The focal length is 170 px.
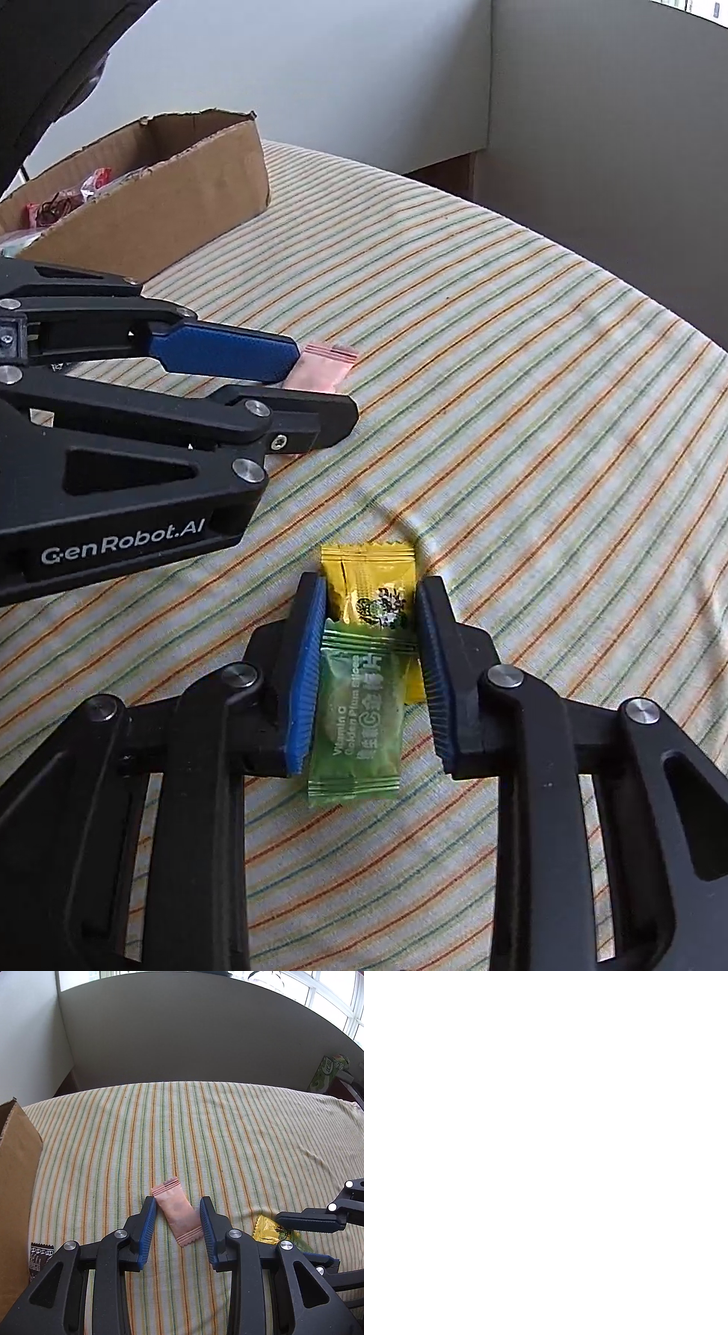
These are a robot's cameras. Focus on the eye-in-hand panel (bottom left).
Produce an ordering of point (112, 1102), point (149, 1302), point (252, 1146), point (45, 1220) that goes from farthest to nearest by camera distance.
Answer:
point (112, 1102), point (252, 1146), point (45, 1220), point (149, 1302)

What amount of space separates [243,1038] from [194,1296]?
698 mm

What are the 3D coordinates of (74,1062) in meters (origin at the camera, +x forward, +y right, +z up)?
(0.494, -0.405, 0.345)

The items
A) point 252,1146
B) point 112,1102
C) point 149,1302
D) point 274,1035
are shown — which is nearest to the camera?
point 149,1302

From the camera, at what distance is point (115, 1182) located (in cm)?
13.0

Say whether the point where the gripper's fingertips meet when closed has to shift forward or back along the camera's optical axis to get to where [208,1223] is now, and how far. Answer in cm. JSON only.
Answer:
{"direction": "back", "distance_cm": 3.7}

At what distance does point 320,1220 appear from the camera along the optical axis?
8.9 cm

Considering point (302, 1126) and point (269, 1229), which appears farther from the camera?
point (302, 1126)

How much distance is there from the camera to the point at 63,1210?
111mm

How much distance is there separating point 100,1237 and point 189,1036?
609 millimetres

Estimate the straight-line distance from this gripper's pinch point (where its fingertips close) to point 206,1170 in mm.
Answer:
34

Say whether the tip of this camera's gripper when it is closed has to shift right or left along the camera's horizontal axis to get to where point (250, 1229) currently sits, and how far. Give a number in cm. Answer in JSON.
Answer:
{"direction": "right", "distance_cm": 5.5}

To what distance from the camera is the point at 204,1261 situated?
0.332 ft

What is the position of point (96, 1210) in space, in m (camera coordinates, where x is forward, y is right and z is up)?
(0.115, -0.065, -0.044)

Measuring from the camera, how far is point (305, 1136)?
173 millimetres

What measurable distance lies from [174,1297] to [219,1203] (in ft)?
0.256

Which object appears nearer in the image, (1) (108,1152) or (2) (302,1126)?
(1) (108,1152)

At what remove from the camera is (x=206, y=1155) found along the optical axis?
0.489 feet

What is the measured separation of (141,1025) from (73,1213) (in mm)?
568

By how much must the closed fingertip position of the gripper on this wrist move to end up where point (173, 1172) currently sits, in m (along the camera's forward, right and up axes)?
(0.008, -0.004, 0.022)

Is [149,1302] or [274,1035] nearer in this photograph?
[149,1302]

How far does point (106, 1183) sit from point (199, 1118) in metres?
0.109

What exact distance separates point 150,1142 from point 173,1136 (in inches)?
0.86

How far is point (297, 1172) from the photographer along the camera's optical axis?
0.144 metres

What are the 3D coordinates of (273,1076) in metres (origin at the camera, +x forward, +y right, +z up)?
(0.647, 0.414, 0.349)

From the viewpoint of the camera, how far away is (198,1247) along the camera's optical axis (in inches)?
4.21

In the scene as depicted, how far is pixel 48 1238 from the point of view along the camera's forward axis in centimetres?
9.6
